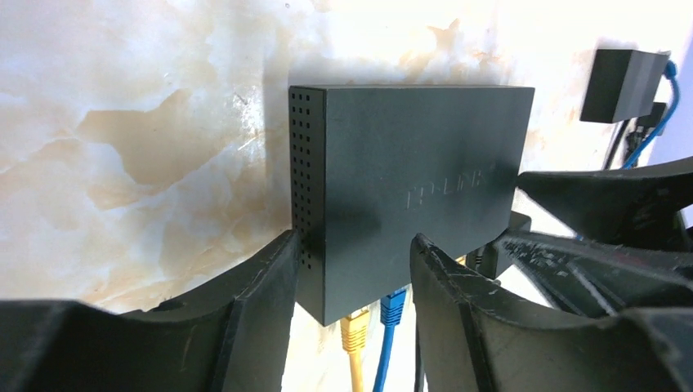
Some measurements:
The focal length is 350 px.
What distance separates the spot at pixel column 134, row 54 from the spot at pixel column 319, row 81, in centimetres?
6.7 centimetres
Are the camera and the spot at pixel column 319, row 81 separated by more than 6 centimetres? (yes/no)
Yes
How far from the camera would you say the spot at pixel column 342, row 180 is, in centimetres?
13.5 centimetres
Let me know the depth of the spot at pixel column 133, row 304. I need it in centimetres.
12.3 centimetres
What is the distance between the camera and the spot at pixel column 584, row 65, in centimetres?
32.0 centimetres
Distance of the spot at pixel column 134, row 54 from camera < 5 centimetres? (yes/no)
No
